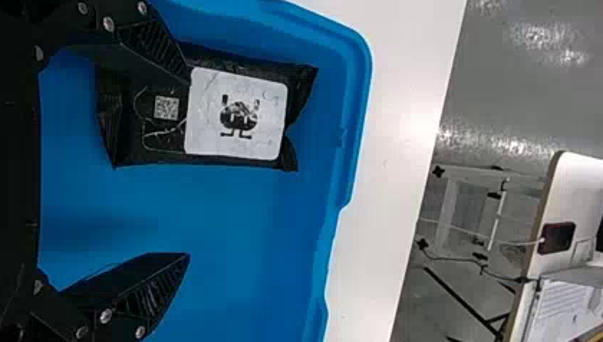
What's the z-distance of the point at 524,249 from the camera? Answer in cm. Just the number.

119.3

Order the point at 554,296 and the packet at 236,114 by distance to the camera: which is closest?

packet at 236,114

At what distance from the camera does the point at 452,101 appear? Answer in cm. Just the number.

159.8

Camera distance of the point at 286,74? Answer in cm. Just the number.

22.8

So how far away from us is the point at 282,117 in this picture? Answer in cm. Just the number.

23.0

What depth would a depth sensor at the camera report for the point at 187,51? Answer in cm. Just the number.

19.9

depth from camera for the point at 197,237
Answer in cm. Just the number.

25.3

